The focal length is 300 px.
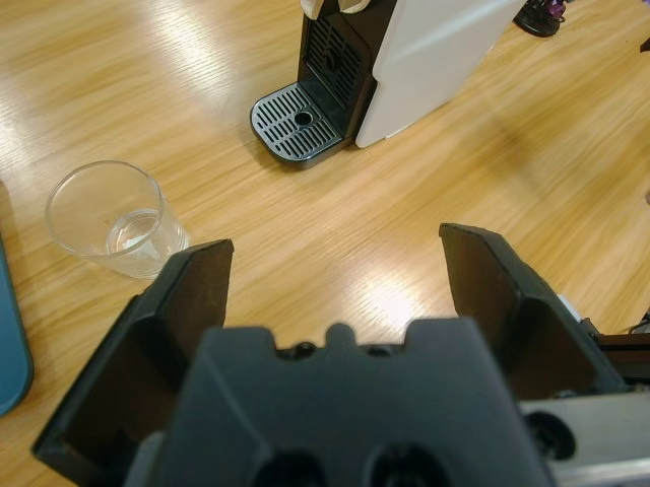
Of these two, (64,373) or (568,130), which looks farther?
(568,130)

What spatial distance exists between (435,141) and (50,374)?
0.453 m

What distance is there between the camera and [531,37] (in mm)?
482

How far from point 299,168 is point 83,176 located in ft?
0.620

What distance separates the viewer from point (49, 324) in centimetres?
24.4

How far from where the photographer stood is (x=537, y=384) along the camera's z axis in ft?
0.255

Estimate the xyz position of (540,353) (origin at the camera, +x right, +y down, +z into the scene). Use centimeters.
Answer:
(5.4, 2.3, 7.7)

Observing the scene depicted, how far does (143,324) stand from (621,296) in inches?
20.16

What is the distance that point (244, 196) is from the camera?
0.310 m

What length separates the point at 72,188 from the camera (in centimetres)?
20.6

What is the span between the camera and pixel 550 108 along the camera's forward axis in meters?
0.443

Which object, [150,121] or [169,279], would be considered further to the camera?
[150,121]

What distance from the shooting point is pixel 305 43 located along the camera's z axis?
27.9 cm

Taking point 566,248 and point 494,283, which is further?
point 566,248

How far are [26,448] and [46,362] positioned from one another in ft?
0.211

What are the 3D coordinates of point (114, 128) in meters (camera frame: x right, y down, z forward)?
(-0.219, -0.136, 0.301)

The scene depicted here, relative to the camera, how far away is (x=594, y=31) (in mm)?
532
